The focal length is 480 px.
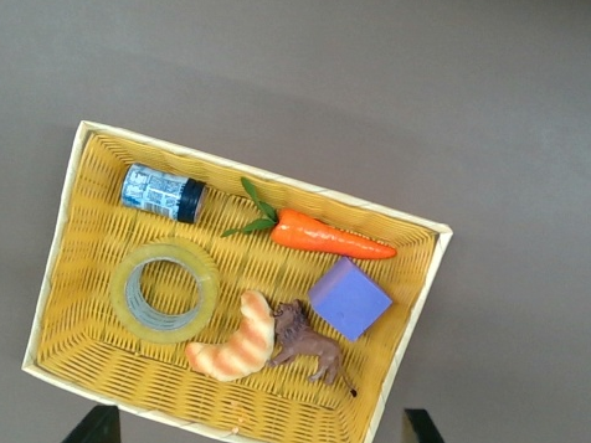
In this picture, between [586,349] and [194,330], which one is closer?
[194,330]

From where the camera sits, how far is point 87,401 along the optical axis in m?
0.57

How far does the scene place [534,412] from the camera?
1.916 ft

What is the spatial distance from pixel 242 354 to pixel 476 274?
0.29 metres

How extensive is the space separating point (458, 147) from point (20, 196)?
50.0cm

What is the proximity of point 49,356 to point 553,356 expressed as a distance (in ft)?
1.94

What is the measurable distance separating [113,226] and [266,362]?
9.20 inches

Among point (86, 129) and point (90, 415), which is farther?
point (86, 129)

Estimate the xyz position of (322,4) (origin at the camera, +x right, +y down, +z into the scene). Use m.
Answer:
(0.029, -0.234, 0.528)

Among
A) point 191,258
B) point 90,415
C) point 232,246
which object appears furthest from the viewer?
point 232,246

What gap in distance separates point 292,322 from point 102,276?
0.23 m

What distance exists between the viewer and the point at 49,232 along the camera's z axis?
550 mm

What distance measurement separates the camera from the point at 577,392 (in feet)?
1.91

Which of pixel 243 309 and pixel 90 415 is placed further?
pixel 243 309

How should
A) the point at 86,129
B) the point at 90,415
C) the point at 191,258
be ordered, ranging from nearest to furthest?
1. the point at 90,415
2. the point at 86,129
3. the point at 191,258

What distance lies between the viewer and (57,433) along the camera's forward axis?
0.58 metres

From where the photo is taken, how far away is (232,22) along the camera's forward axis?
1.733 feet

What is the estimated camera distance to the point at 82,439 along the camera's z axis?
0.404 feet

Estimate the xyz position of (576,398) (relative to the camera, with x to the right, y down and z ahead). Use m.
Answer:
(0.351, 0.222, 0.583)

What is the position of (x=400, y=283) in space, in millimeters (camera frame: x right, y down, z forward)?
(117, 70, 535)

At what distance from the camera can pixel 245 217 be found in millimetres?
548

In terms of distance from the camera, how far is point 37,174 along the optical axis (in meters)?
0.54
